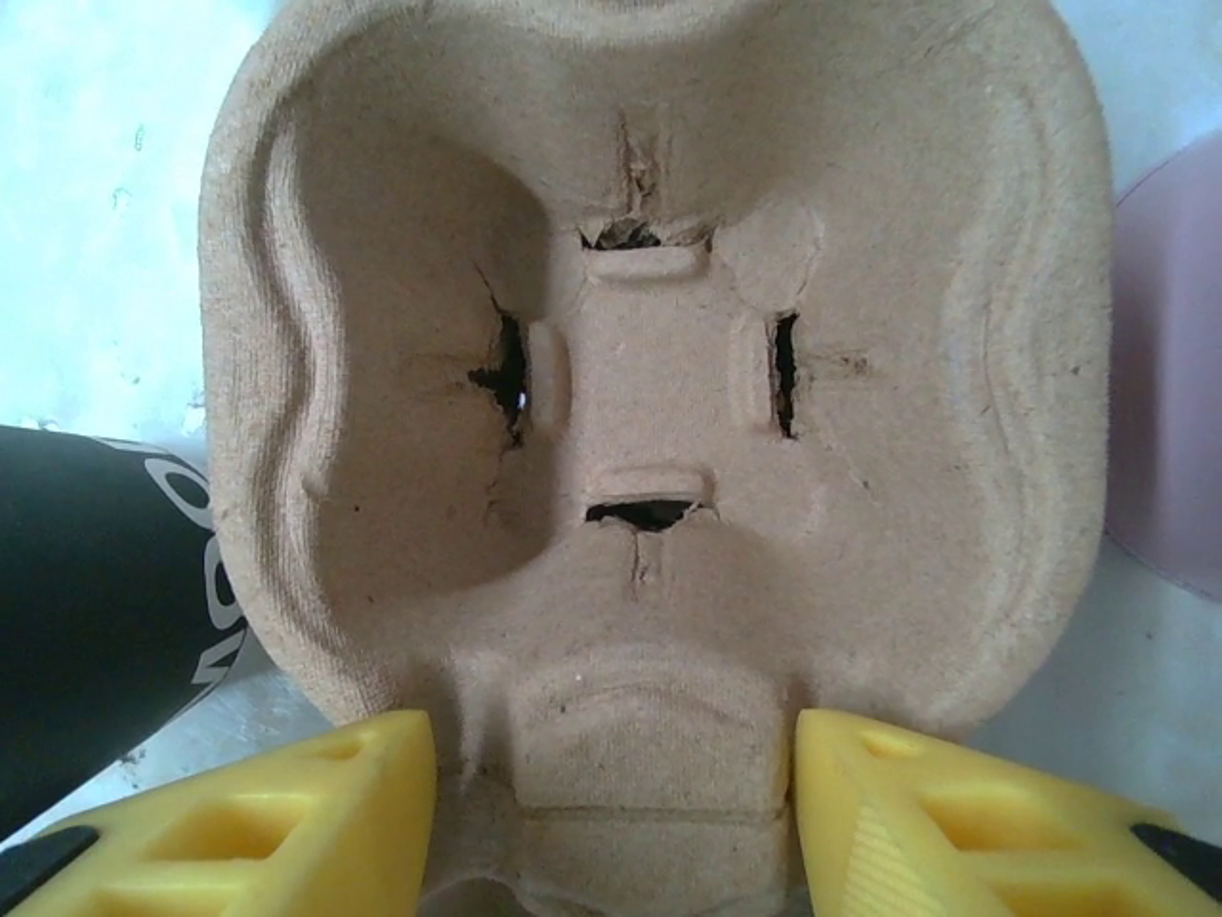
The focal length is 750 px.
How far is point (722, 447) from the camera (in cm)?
12.5
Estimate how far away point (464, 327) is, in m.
0.115
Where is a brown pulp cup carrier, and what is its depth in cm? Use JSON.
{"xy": [655, 339], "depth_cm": 12.5}
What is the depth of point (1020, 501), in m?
0.086
